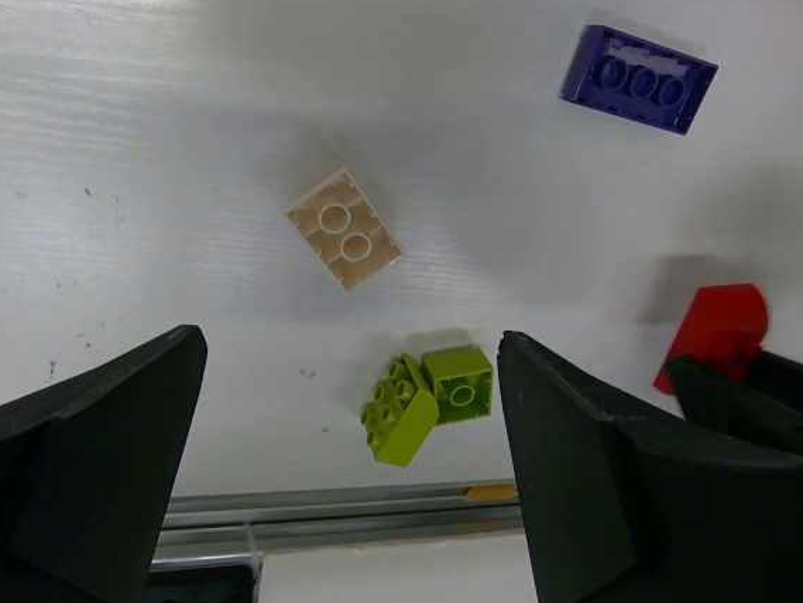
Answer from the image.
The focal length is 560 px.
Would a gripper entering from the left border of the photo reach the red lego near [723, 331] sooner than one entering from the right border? No.
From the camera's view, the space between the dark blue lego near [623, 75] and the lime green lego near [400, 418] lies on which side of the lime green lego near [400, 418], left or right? Right.
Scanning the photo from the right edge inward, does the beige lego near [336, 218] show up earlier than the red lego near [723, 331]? No.
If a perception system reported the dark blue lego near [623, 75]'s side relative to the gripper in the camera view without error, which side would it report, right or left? Right.
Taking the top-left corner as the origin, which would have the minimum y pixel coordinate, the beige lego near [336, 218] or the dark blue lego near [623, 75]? The dark blue lego.
